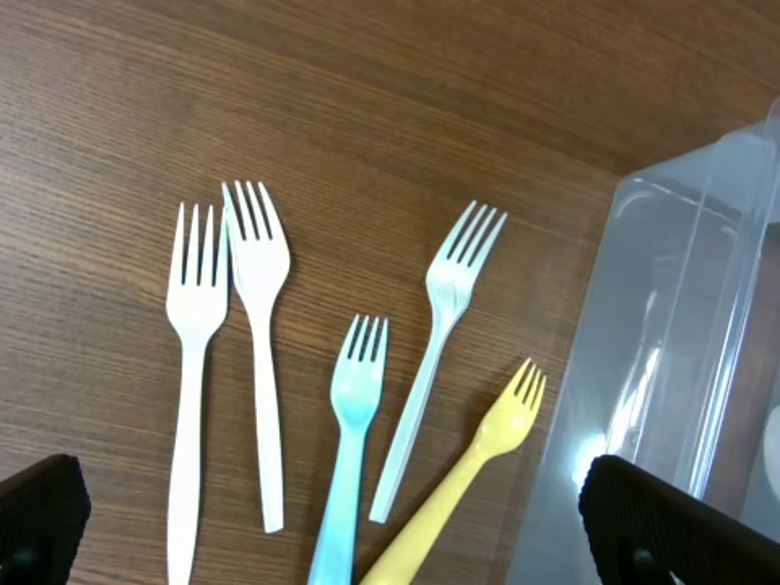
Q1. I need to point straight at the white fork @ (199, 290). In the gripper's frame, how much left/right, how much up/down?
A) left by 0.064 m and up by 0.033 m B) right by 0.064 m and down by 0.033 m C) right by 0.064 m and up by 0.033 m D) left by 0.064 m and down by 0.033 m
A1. D

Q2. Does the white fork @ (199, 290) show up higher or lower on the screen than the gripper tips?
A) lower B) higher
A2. B

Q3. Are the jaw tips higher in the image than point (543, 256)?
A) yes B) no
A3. B

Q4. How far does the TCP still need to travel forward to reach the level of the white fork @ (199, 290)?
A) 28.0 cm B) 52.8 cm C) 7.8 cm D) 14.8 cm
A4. D

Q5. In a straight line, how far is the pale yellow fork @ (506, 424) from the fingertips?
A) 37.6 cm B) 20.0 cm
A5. B

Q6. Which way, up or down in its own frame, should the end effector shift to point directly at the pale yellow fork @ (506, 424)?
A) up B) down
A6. B

